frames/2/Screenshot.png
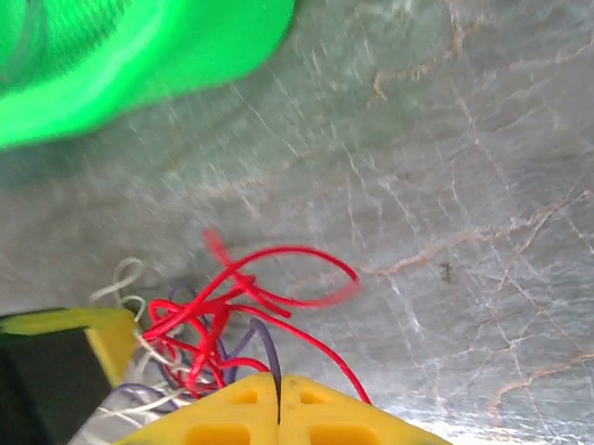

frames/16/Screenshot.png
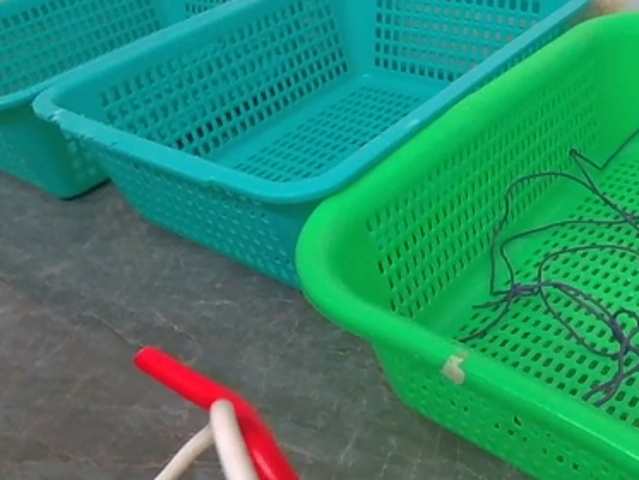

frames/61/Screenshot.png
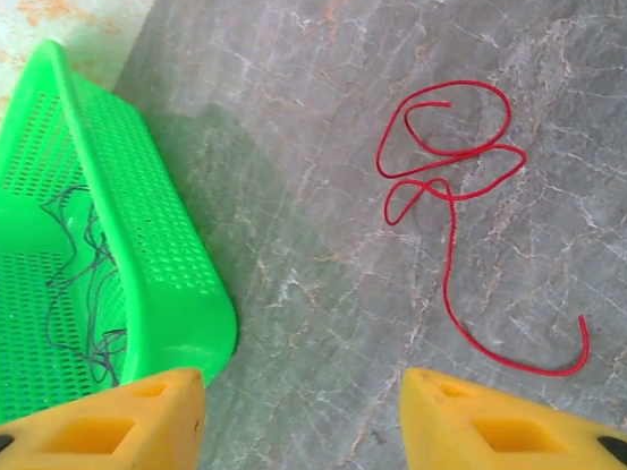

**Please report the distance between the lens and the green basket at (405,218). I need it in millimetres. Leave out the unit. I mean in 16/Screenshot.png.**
349

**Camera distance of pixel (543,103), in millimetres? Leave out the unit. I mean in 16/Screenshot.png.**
423

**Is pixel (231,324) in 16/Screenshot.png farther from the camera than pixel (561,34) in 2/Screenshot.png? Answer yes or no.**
Yes

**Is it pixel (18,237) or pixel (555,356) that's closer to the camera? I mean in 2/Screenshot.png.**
pixel (555,356)

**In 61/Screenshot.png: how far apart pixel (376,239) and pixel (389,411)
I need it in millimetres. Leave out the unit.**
89

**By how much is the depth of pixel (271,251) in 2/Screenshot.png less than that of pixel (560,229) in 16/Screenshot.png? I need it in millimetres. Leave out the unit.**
226

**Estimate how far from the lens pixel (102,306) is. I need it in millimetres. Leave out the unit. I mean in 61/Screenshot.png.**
442

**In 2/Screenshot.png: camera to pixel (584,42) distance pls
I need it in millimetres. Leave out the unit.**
140

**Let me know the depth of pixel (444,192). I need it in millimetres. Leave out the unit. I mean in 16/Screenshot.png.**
369

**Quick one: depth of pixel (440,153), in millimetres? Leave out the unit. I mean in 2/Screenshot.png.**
163

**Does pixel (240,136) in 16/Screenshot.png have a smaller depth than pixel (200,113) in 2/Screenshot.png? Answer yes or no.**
No

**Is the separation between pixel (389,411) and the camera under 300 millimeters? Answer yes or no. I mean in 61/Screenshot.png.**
Yes

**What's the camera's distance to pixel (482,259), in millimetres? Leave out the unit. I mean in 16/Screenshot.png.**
400

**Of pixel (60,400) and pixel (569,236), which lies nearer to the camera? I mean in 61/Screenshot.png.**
pixel (569,236)

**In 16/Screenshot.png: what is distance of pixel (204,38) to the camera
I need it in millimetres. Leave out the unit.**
548

